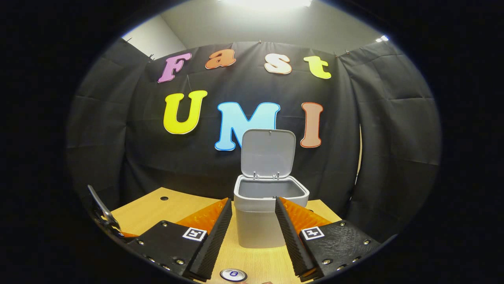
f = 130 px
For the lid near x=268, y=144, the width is 19.2 cm.
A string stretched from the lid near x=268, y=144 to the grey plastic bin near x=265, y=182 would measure 16.5 cm.
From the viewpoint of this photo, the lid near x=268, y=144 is 43.1 cm away.
